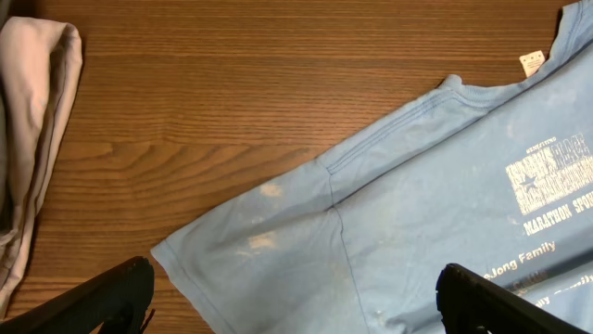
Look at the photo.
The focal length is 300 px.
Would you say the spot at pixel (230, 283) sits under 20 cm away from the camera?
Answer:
No
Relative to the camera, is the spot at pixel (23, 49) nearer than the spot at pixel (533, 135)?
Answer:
Yes
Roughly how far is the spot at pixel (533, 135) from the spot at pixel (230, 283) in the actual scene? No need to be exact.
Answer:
Around 33 cm
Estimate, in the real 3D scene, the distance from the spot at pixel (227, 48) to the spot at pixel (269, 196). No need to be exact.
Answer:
Around 15 cm
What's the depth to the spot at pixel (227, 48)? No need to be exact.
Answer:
Around 30 cm
